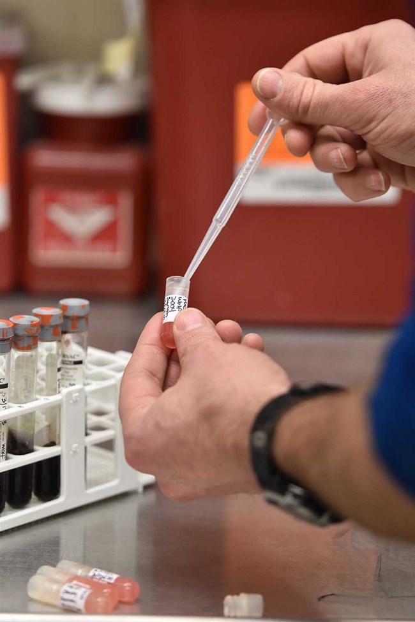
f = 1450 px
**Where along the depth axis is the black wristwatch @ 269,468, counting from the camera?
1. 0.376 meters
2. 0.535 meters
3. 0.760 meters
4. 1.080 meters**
3

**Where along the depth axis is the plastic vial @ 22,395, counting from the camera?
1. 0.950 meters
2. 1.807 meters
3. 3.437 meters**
1

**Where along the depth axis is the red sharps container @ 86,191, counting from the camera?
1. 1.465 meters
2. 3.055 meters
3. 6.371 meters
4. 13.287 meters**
1

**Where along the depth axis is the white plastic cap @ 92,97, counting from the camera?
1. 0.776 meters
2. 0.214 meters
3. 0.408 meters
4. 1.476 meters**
4

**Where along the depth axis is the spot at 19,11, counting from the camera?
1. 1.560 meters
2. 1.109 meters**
1

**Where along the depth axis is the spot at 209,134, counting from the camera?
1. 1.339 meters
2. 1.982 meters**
1

